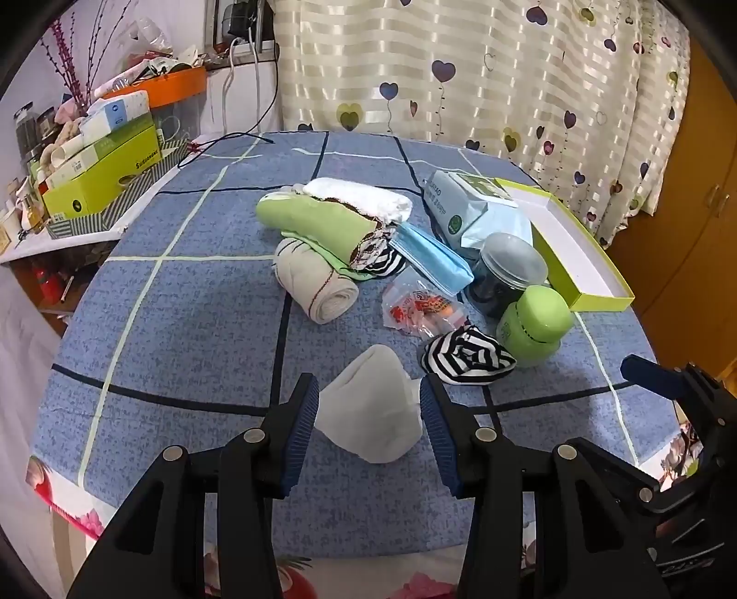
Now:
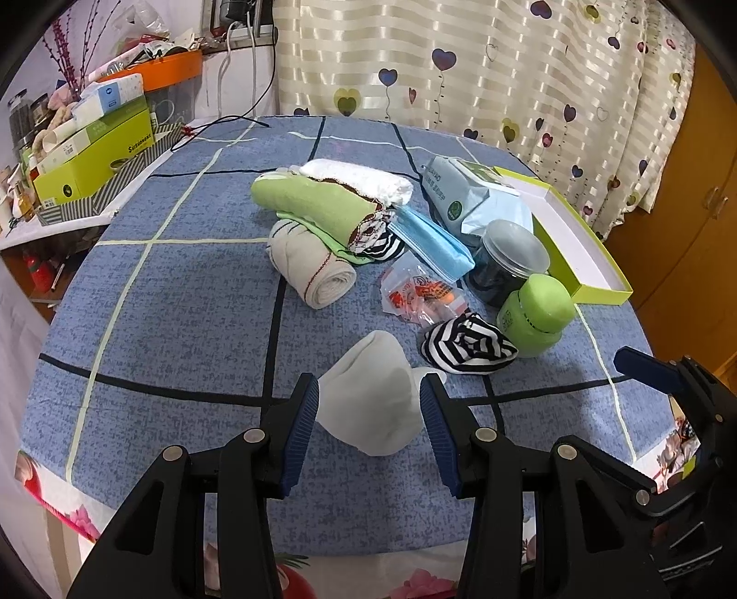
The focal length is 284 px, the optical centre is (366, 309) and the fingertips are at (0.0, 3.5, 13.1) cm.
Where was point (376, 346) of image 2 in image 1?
[376, 360]
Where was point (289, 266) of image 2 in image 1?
[294, 283]
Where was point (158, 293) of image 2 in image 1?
[169, 308]
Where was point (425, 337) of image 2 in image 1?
[425, 349]
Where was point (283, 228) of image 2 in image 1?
[288, 247]
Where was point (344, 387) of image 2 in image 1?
[346, 398]
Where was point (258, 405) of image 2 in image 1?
[265, 415]
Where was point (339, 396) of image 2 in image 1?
[340, 407]
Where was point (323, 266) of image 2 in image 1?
[326, 283]
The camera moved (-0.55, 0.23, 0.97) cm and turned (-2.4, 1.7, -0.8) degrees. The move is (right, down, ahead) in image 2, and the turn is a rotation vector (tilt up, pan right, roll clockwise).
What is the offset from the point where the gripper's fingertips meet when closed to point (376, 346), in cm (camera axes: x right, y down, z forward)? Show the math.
Match in image 1: (376, 360)
Lens distortion: small
Without the rotation = (376, 360) rotated by (2.4, -1.7, 0.8) degrees = (367, 348)
Parallax in x = 367 - 376 = -9 px, too small to triangulate
Estimated depth: about 15.9 cm
Right of the camera = (x - centre x) * depth / focal length = (376 - 366) * 15.9 / 284 = 0.6 cm
Down from the camera = (y - centre y) * depth / focal length = (346 - 309) * 15.9 / 284 = 2.1 cm
Offset = (right, down, depth) - fingertips = (0.6, 2.1, 15.9) - (0.0, 3.5, 13.1) = (0.6, -1.4, 2.8) cm
Would the fingertips close on that exact spot? no
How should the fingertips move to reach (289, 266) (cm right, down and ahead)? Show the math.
Match in image 1: (294, 283)
Lens distortion: small
Without the rotation = (294, 283) rotated by (2.4, -1.7, 0.8) degrees = (285, 270)
Parallax in x = 285 - 289 = -4 px, too small to triangulate
Estimated depth: about 20.8 cm
Right of the camera: about -5.8 cm
Down from the camera: about -3.2 cm
Offset = (right, down, depth) - fingertips = (-5.8, -3.2, 20.8) - (0.0, 3.5, 13.1) = (-5.8, -6.7, 7.7) cm
Would the fingertips close on that exact spot? no
